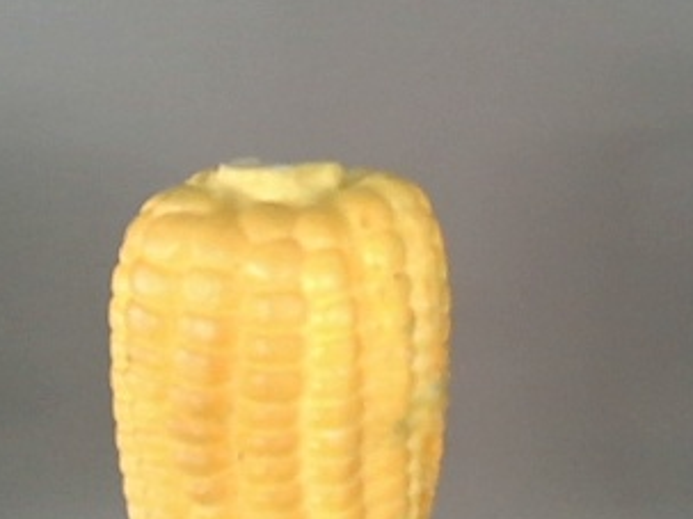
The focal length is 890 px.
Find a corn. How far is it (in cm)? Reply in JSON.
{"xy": [280, 309], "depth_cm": 11.5}
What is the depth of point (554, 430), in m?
0.40
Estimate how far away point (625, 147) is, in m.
0.35
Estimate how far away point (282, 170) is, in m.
0.13
